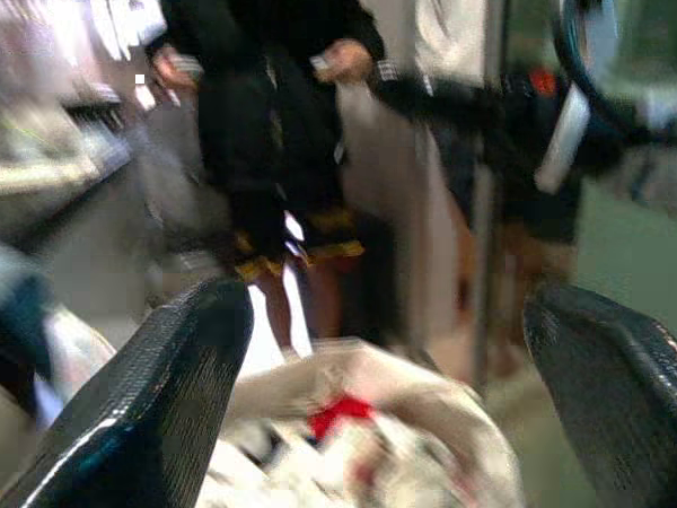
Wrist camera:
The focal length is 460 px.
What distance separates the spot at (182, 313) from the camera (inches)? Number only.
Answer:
3.0
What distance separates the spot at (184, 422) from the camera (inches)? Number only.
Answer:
2.7
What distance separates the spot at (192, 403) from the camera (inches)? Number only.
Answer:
2.8
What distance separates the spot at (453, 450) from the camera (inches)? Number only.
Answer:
22.1
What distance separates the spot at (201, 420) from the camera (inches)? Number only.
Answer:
3.0
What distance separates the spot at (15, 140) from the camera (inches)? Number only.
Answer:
43.1
